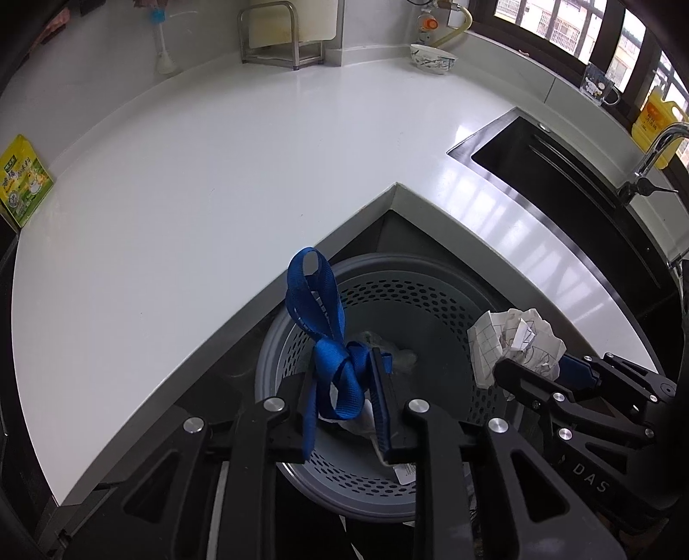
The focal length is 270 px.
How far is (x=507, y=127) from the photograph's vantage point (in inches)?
13.49

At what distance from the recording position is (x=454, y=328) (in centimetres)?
31.6

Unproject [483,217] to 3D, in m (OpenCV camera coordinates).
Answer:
(0.130, -0.067, 0.217)

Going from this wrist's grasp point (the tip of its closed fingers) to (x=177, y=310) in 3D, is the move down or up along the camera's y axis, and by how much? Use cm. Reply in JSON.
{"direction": "up", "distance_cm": 2.0}

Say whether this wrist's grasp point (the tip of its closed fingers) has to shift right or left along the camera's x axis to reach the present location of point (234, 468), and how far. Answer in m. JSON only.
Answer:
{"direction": "left", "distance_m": 0.026}

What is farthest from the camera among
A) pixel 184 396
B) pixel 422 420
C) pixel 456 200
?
pixel 456 200

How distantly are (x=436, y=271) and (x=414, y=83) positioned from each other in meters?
0.398

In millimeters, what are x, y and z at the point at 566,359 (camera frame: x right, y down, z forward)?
(142, 45, 120)

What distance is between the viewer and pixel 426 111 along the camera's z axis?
12.44 inches

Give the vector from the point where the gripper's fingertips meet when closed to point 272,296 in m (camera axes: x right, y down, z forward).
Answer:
(-0.053, -0.029, 0.059)

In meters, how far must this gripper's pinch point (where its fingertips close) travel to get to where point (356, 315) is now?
0.225

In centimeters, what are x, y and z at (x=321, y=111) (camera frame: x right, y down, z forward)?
(-3.0, -23.4, 29.1)

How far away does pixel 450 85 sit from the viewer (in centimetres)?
40.8

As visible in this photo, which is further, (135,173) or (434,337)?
(434,337)

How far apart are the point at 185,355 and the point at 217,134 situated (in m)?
0.271

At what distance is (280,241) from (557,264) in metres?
0.261

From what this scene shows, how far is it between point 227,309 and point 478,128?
1.351 feet

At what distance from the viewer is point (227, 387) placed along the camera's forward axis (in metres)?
0.225

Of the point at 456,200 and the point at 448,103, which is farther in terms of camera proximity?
the point at 448,103

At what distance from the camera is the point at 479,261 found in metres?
0.221

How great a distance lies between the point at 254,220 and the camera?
7.84 inches

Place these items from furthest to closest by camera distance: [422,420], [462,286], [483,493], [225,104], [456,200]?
[225,104] → [462,286] → [456,200] → [422,420] → [483,493]

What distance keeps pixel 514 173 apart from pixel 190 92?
0.755 m

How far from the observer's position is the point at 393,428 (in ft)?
0.227

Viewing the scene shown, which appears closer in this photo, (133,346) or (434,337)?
(133,346)

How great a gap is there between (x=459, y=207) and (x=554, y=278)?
116mm

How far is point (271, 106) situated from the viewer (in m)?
0.300
